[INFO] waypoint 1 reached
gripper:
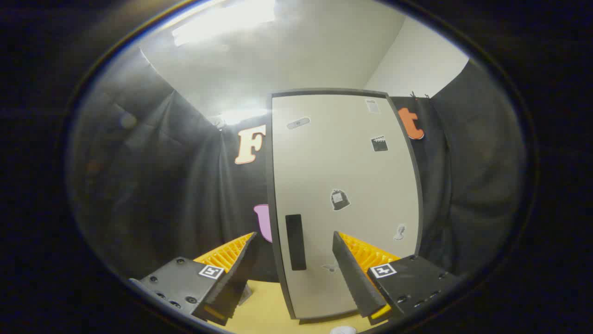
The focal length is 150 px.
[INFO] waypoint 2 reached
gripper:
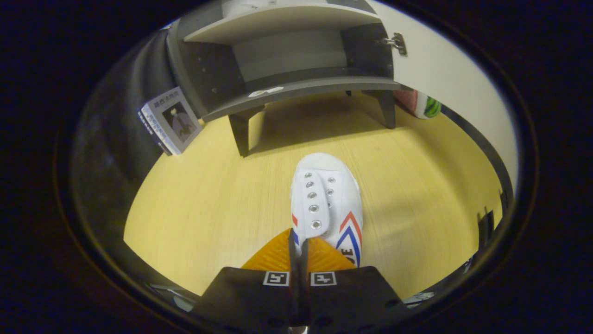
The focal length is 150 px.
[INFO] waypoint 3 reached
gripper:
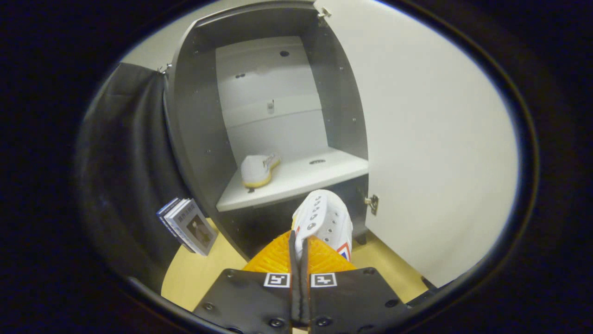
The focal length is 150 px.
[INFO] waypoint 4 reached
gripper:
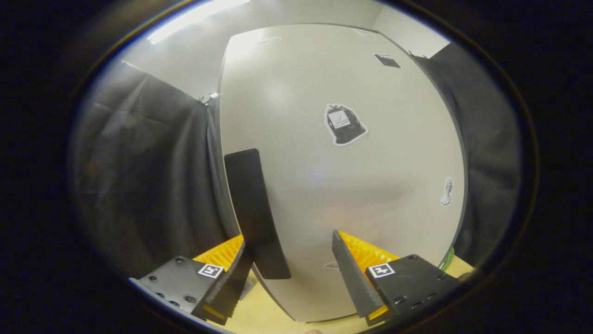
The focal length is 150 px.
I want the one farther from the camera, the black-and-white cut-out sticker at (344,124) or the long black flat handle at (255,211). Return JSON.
{"answer": "black-and-white cut-out sticker"}
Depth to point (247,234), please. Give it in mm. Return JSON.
{"answer_mm": 109}
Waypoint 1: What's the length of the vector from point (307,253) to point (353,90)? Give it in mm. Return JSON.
{"answer_mm": 508}
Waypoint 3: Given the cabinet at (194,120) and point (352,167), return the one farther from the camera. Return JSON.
{"answer": "point (352,167)"}
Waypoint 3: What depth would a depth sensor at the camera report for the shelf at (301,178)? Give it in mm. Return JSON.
{"answer_mm": 316}
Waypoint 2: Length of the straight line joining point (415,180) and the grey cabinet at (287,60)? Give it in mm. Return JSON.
{"answer_mm": 505}
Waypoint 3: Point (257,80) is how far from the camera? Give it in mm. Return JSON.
{"answer_mm": 408}
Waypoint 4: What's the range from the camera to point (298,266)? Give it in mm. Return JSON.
{"answer_mm": 136}
